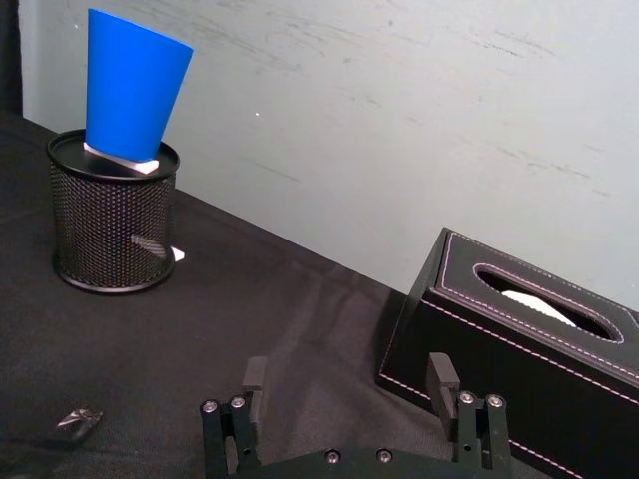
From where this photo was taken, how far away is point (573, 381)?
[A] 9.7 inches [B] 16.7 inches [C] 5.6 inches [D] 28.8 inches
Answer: A
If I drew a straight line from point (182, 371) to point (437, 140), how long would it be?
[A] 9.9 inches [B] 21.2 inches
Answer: B
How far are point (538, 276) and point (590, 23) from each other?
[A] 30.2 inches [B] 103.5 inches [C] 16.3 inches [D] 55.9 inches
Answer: C
